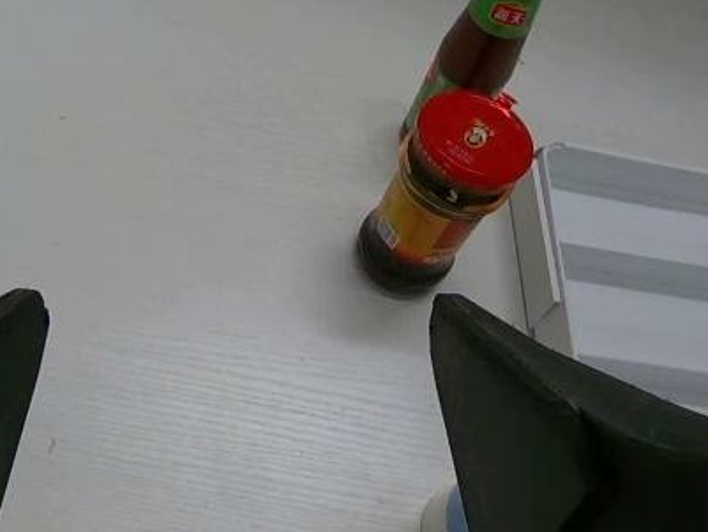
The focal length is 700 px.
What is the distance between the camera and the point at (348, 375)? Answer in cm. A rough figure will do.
The depth is 44cm.
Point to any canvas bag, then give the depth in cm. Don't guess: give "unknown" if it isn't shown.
unknown
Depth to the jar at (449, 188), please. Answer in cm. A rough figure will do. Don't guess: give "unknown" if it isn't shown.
It's 38cm away.
